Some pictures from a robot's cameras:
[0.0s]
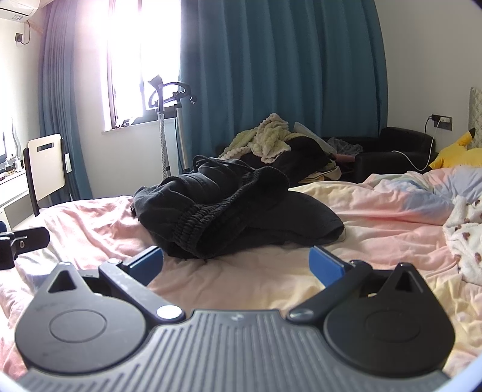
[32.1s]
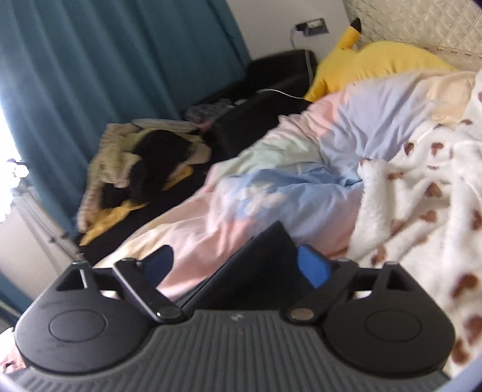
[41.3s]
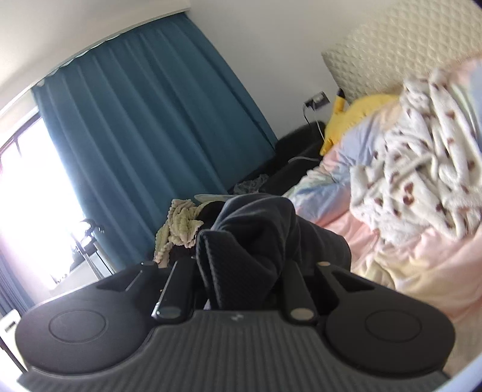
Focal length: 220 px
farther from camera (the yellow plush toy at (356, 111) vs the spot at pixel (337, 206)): The yellow plush toy at (356, 111).
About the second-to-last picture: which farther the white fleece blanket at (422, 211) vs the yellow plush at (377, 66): The yellow plush.
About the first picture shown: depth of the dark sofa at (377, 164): 0.99 meters.
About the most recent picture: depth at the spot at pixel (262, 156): 1.96 meters.
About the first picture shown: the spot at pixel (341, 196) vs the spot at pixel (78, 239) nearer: The spot at pixel (78, 239).
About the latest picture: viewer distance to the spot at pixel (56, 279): 1.36 meters.
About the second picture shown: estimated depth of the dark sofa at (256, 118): 0.86 meters.
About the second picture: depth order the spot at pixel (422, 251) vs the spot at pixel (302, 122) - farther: The spot at pixel (302, 122).
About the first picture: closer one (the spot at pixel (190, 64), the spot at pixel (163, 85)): The spot at pixel (163, 85).
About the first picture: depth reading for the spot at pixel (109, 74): 1.49 meters.
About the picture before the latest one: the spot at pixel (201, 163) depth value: 1.01 meters.
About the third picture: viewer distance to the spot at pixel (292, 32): 1.11 meters.
